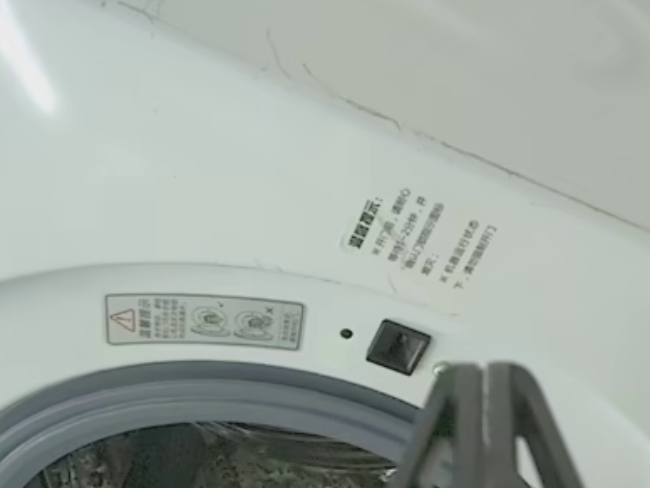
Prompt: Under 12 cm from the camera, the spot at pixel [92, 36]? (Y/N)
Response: N

